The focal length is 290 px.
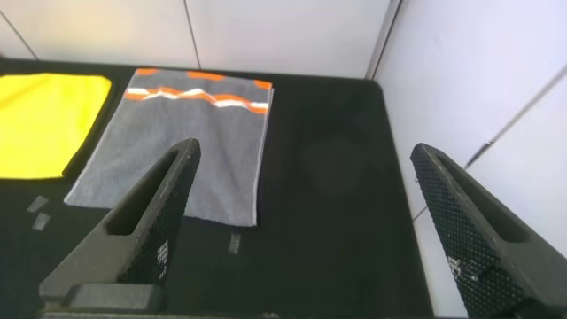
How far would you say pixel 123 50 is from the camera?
2.204 ft

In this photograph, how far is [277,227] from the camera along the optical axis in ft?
1.546

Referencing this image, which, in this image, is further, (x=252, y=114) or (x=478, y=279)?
(x=252, y=114)

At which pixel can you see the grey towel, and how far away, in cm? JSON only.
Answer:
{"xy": [213, 146], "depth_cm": 54.7}

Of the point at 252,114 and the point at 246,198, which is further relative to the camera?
the point at 252,114

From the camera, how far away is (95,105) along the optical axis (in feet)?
1.973

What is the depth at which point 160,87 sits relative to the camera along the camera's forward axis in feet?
2.077

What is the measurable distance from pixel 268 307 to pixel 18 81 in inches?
28.98

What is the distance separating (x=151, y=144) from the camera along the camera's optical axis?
1.787 ft

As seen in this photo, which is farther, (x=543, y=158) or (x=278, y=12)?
(x=278, y=12)

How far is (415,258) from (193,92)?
53.1 centimetres

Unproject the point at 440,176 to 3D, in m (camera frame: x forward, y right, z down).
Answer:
(0.100, 0.056, 0.005)

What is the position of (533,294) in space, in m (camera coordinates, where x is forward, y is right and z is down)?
(0.064, 0.057, 0.030)

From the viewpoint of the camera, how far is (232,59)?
682 mm

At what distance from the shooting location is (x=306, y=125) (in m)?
0.605

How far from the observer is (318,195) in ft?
1.668

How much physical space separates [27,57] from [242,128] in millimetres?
582

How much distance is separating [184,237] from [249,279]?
0.408 feet
